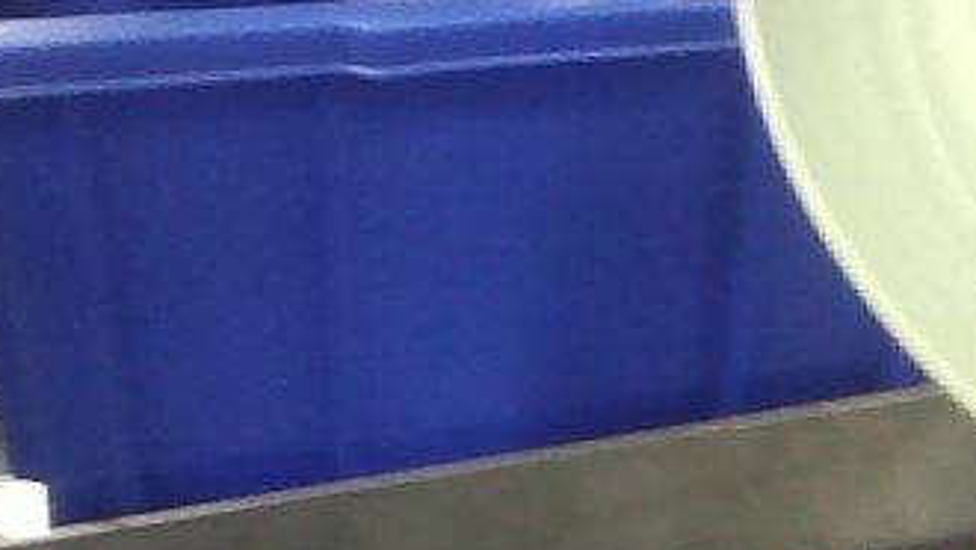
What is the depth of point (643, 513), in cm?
50.2
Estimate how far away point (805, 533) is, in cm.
53.4
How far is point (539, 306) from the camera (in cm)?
46.5
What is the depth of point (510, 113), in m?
0.427
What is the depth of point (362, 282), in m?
0.438
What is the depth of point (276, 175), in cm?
41.1
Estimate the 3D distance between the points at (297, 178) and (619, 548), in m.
0.179
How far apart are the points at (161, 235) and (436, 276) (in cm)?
8.4
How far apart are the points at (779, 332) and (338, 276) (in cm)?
15.8
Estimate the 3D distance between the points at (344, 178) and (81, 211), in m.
0.072
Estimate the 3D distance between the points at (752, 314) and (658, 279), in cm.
3.6
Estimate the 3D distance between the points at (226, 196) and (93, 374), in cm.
6.6
